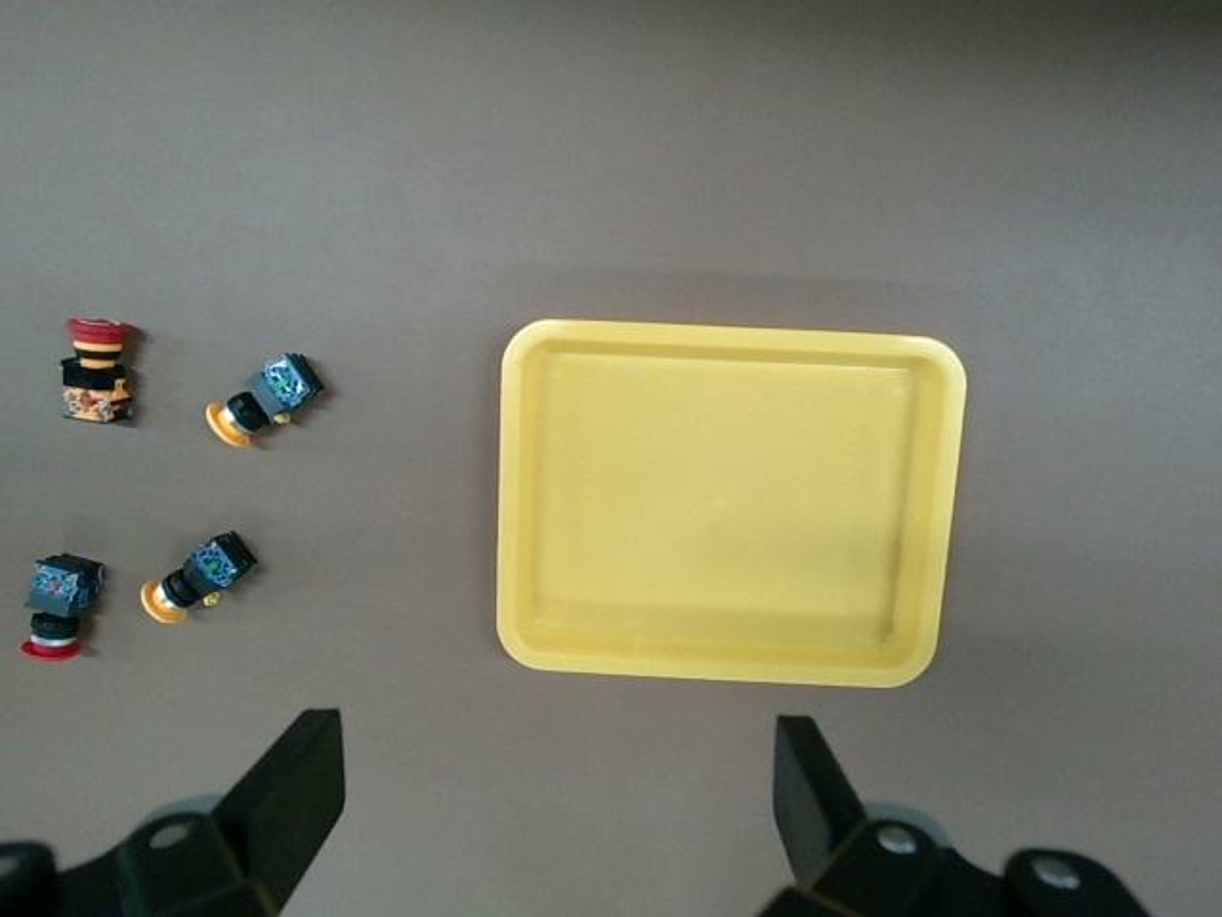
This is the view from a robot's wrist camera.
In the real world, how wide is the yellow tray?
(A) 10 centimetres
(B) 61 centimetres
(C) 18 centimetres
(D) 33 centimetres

(D)

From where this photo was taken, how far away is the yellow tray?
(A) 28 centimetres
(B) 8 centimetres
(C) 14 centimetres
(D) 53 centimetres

(D)

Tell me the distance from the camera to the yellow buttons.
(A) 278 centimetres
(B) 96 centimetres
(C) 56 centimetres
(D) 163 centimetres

(C)

